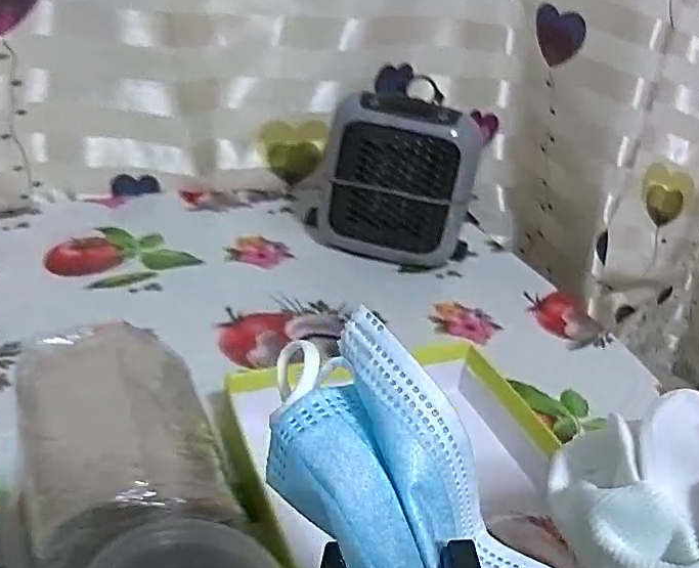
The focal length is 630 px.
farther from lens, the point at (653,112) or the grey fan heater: point at (653,112)
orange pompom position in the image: not found
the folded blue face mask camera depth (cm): 11.3
